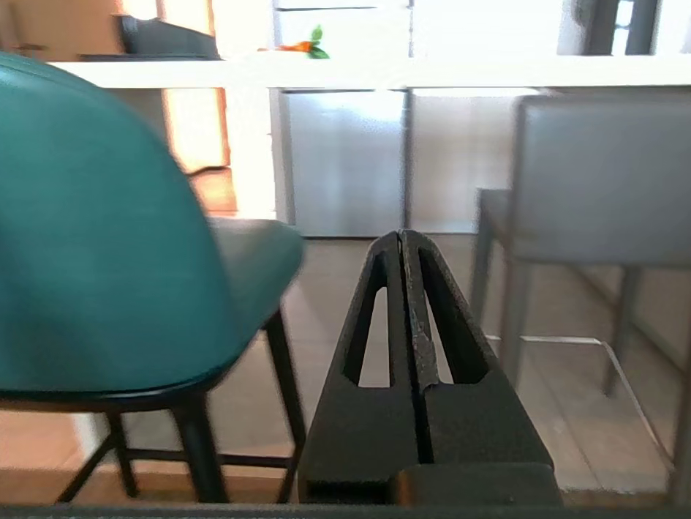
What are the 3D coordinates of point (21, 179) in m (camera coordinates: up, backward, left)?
(0.055, -0.332, 0.224)

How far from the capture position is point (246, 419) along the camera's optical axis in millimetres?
1213

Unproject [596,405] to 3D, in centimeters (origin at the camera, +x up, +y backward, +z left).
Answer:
(-38.7, -122.3, -66.7)

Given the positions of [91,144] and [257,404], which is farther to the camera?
[257,404]

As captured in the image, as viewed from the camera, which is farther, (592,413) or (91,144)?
(592,413)

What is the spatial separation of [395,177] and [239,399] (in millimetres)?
1521

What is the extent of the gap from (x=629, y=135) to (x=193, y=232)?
636 millimetres

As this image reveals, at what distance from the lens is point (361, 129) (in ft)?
7.819

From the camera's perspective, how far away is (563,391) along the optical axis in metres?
1.282

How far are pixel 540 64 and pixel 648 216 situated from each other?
0.946 feet

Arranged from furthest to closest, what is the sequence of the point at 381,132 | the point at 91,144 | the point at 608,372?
the point at 381,132, the point at 608,372, the point at 91,144

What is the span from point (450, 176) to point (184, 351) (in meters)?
2.271

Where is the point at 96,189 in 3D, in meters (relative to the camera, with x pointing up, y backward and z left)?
(0.050, -0.342, 0.177)

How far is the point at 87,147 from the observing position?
0.328 meters

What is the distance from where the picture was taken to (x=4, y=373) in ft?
1.408

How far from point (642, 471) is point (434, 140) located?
1834 mm

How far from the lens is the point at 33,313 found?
0.390m

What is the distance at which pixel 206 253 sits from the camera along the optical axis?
0.414 m

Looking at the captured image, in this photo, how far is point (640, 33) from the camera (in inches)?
32.87

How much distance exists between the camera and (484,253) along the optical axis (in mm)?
1162

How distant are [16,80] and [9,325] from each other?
20.6cm

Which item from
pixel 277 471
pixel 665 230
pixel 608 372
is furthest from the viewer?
pixel 608 372

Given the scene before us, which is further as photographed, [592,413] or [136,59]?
[592,413]
